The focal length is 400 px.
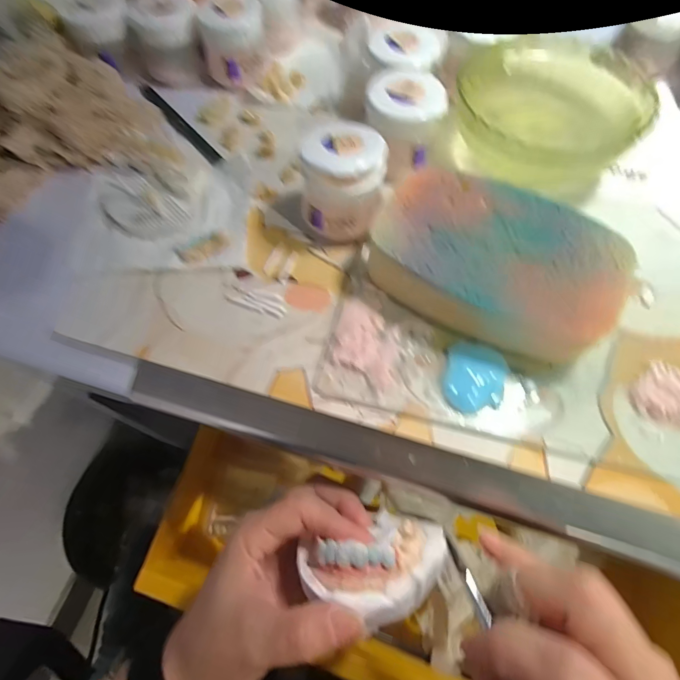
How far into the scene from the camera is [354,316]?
23.6 centimetres

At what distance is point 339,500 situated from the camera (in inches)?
8.83

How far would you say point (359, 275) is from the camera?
25.2 cm

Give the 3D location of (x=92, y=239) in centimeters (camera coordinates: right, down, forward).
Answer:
(-16.6, -6.7, 27.2)

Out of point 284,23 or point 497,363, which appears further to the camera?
point 284,23

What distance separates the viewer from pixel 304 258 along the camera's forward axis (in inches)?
10.29

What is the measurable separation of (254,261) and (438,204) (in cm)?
11.9

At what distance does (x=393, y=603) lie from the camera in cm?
18.0

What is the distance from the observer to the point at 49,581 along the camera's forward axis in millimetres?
772

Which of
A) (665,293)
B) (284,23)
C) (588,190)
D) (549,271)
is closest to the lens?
(549,271)

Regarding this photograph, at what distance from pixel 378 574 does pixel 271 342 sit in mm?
132

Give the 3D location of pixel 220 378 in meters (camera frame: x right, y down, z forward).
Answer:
(-0.067, 0.022, 0.227)

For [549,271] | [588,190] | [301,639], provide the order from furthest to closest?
[588,190] > [549,271] > [301,639]

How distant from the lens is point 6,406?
0.609m

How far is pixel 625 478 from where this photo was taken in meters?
0.195

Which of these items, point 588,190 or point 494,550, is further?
point 588,190

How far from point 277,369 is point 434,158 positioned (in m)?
0.193

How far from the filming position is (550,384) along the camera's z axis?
0.216m

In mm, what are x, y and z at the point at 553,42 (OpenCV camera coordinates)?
(153, -214, 288)

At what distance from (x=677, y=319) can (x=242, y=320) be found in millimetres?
257

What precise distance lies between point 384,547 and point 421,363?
0.094 meters

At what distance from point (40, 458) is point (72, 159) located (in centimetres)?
62.3

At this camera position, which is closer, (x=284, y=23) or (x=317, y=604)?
(x=317, y=604)
